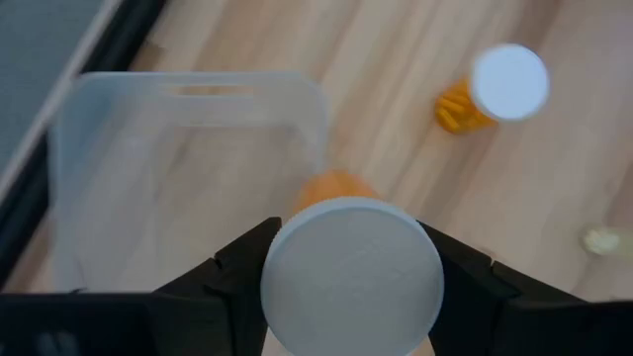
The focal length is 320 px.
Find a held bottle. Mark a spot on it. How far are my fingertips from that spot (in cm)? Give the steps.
Where the fingertips would meet: at (348, 237), depth ≈ 11.0 cm
Held bottle: at (351, 272), depth ≈ 7.5 cm
Forward = object depth - fingertip depth = 7.5 - 11.0 = -3.5 cm
Right of the fingertips ≈ -0.2 cm
Down from the fingertips ≈ 0.2 cm
Total distance = sqrt(forward^2 + right^2 + down^2) = sqrt((-3.5)^2 + (-0.2)^2 + 0.2^2) = 3.5 cm
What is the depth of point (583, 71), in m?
0.256
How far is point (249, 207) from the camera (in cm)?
23.8
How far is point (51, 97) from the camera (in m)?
0.232
